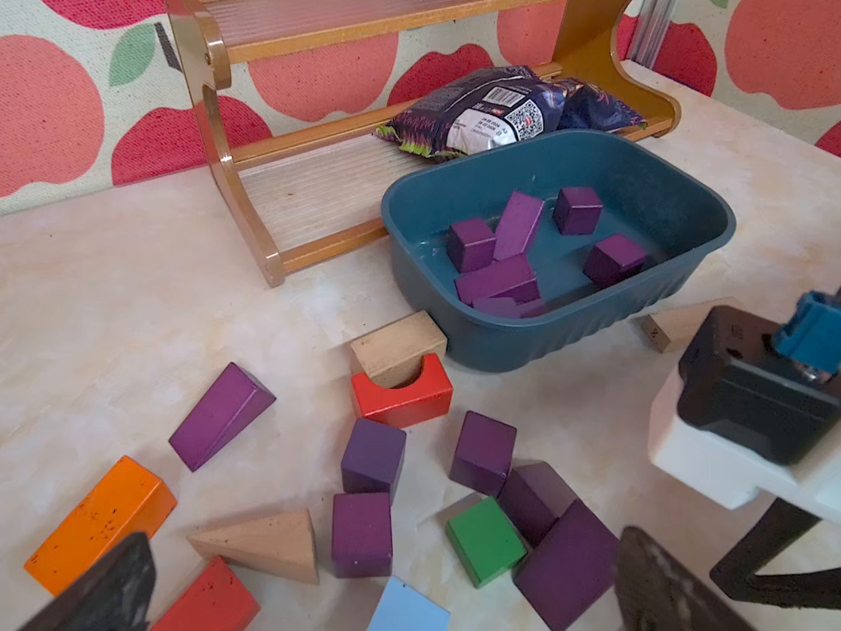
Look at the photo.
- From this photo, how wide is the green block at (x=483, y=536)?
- Somewhere near 32 mm.
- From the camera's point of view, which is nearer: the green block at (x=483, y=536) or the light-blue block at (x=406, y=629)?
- The light-blue block.
